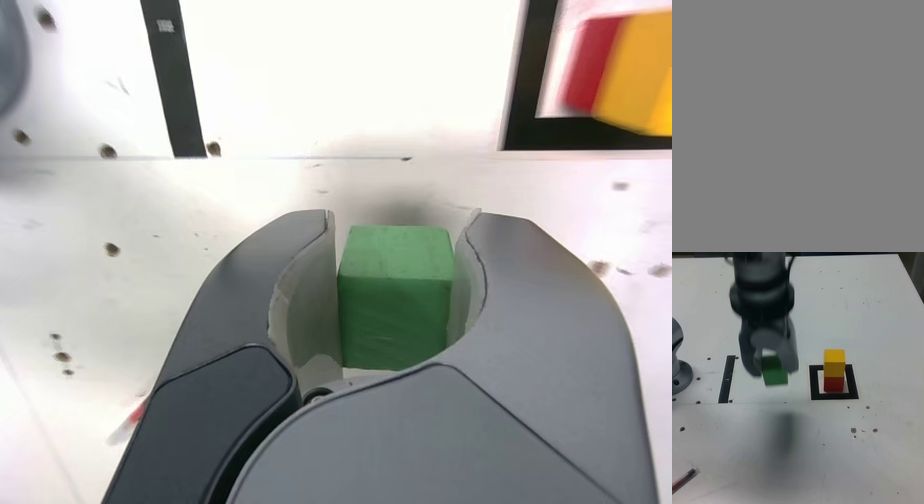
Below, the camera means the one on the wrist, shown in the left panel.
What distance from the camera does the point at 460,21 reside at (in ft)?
0.663

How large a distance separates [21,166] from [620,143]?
352mm

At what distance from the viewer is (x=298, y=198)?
251 mm

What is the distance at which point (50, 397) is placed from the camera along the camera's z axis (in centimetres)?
34.6

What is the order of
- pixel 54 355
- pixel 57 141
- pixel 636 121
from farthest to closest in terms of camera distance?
1. pixel 54 355
2. pixel 57 141
3. pixel 636 121

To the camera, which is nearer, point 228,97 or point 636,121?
point 636,121

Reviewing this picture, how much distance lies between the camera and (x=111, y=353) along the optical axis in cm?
31.9

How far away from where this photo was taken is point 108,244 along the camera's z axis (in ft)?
0.892

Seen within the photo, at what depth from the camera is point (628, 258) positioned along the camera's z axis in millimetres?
259

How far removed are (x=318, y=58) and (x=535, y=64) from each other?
0.112m

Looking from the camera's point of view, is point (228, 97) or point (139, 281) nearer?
point (228, 97)

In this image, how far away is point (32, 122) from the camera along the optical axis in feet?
0.774

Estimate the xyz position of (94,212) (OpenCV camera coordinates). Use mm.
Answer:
(-153, -26, 261)

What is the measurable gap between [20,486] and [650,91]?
0.586 meters

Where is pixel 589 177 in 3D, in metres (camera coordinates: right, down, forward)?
(0.149, -0.044, 0.235)

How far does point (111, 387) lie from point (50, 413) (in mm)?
73

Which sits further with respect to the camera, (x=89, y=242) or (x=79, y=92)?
(x=89, y=242)

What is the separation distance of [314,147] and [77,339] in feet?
0.784

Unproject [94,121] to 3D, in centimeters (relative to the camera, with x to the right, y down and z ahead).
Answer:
(-13.7, -7.6, 23.4)

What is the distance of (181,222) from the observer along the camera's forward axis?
0.858ft

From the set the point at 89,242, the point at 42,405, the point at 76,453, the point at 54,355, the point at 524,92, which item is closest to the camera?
the point at 524,92

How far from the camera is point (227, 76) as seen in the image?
0.219m

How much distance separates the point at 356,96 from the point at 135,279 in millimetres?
193
